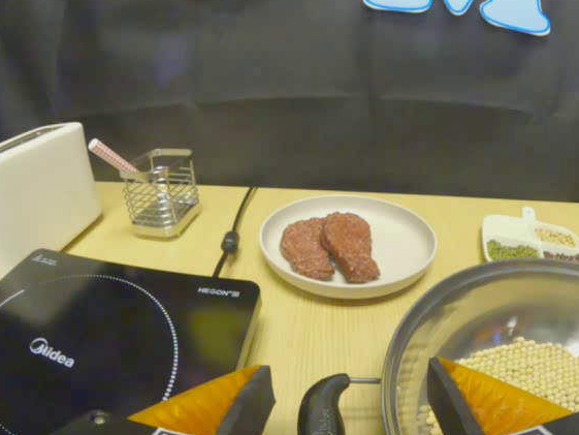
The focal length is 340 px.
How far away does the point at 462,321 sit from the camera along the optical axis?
22.4 centimetres

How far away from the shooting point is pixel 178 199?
46.5 cm

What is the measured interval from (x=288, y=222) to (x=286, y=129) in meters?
0.216

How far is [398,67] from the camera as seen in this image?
1.591 ft

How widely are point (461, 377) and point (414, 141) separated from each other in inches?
20.22

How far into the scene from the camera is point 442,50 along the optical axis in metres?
0.454

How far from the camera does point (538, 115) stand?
0.465 m

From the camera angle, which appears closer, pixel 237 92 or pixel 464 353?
pixel 464 353

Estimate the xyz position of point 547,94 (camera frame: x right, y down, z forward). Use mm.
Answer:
(477, -268, 441)

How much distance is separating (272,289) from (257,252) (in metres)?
0.082

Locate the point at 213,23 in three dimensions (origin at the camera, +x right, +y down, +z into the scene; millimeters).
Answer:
(-155, -384, 483)

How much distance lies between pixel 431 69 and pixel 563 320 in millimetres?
484

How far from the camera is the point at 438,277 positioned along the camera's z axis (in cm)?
34.3

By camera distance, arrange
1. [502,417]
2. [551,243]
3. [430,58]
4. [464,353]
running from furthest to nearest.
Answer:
[430,58]
[551,243]
[464,353]
[502,417]

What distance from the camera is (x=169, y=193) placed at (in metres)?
0.432

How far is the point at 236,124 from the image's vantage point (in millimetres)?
575

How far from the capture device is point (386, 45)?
470mm

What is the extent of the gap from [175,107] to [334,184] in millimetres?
348

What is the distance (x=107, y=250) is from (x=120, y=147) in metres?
0.308

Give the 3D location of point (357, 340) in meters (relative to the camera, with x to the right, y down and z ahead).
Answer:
(0.058, 0.127, 0.276)

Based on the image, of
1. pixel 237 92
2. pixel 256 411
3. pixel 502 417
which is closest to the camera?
pixel 502 417

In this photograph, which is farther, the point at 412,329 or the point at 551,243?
the point at 551,243

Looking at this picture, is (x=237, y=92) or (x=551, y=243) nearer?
(x=551, y=243)
